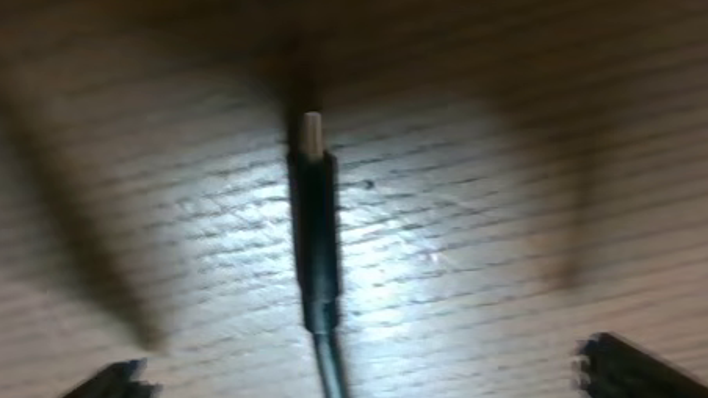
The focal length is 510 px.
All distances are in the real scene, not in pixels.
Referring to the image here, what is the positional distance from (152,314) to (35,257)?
2.3cm

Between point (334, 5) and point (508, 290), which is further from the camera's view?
point (508, 290)

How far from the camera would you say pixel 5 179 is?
80 mm

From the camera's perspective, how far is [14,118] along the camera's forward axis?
7.5cm

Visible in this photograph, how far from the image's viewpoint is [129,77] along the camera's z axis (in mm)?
74

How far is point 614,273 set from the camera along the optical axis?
102mm

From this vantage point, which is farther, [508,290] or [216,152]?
[508,290]

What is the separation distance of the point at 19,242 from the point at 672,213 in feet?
0.39

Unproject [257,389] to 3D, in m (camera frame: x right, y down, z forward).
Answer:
(-0.021, 0.042, 0.110)

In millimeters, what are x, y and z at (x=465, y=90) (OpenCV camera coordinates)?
(17, -17, 80)

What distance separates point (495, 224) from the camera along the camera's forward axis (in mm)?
93

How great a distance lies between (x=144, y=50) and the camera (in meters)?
0.07

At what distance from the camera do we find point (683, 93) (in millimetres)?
84

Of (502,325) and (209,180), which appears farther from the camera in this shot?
(502,325)

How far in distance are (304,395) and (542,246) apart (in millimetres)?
60

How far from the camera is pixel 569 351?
11.2 centimetres

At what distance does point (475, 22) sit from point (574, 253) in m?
0.05

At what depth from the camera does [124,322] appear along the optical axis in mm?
97

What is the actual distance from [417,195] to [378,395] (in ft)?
0.17

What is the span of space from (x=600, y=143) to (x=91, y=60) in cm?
8.2

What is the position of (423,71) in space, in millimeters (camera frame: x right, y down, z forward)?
(11, -19, 78)
